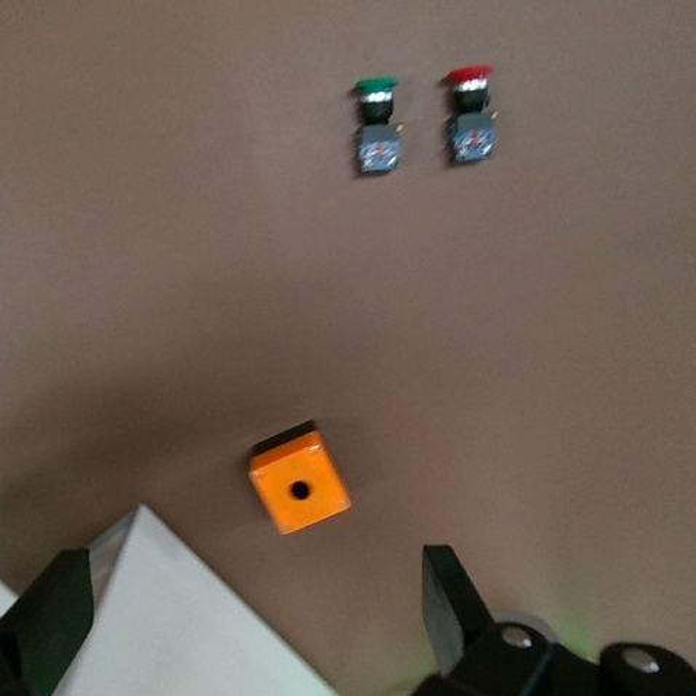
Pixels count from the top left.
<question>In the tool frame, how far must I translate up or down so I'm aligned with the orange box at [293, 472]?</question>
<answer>Down 101 millimeters</answer>
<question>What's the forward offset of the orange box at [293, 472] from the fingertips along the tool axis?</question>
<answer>374 millimeters</answer>
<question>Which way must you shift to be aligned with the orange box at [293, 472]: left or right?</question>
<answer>Right</answer>
